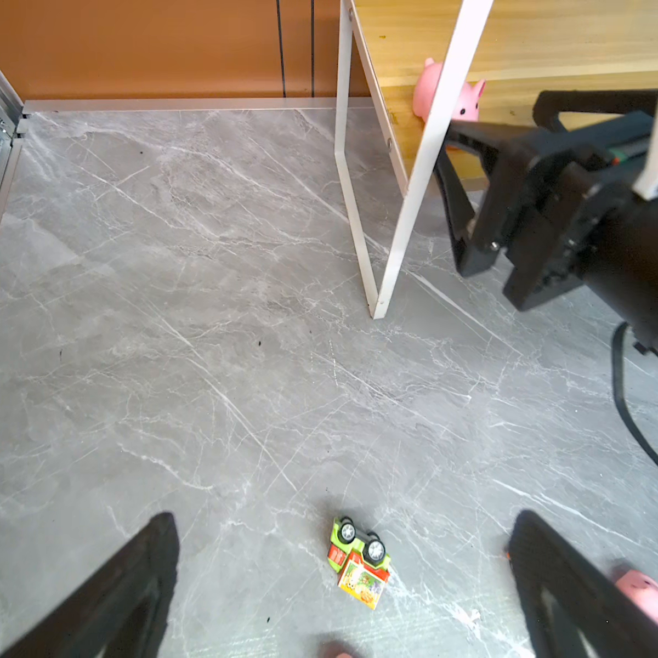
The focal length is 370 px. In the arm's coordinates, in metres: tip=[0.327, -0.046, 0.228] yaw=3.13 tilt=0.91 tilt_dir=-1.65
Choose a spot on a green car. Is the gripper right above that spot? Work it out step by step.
Green car: pixel (351, 540)
Going straight down, the gripper lands at: (322, 519)
Error right in the picture ≈ 0.020 m
Error up in the picture ≈ -0.013 m
Picture right, in the arm's axes = (cos(yaw), sin(yaw)) = (cos(3.13), sin(3.13)) = (-1.000, 0.012)
Picture up, in the arm's axes = (-sin(yaw), cos(yaw)) = (-0.012, -1.000)
Move = error right · picture right + error up · picture up = 0.020 · (-1.000, 0.012) + (-0.013) · (-0.012, -1.000) = (-0.020, 0.013) m
Target = tip + move = (0.327, -0.046) + (-0.020, 0.013) = (0.307, -0.033) m
Length of the move = √((-0.020)² + 0.013²) = 0.024 m
Lined up (within 0.02 m)? 0.024 ≥ 0.02, so no
